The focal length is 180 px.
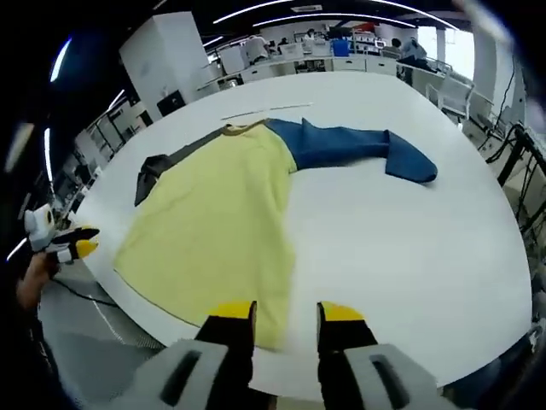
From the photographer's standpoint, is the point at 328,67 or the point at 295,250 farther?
the point at 328,67

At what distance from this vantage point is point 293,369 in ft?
0.386

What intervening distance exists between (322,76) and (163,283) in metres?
0.956

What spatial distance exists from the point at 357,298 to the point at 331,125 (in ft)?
1.049

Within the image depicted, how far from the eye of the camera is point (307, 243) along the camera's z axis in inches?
7.48

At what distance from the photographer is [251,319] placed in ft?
0.268

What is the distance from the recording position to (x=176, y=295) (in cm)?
18.2

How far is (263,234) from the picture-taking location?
206 mm

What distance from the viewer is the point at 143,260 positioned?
8.96 inches

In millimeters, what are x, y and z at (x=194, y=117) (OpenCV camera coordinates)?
(-399, -455, 642)

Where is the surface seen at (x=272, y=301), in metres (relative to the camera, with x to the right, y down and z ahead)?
(-0.010, 0.079, 0.160)

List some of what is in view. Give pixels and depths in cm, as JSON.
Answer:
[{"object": "blue sleeve", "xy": [363, 149], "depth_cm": 24.5}, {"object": "table", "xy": [409, 256], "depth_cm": 15.2}, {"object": "dark sleeve", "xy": [166, 166], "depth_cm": 37.4}]

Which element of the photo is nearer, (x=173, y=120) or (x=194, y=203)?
(x=194, y=203)

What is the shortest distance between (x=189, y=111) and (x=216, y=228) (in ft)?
3.032

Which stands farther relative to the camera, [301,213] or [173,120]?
[173,120]

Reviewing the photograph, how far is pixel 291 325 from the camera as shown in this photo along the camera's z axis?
14.3cm

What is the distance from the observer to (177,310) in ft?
0.558

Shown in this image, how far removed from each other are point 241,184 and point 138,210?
0.911 feet
